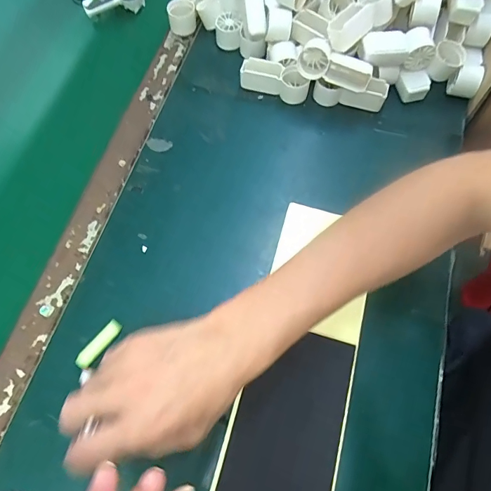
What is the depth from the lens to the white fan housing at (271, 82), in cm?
52.5
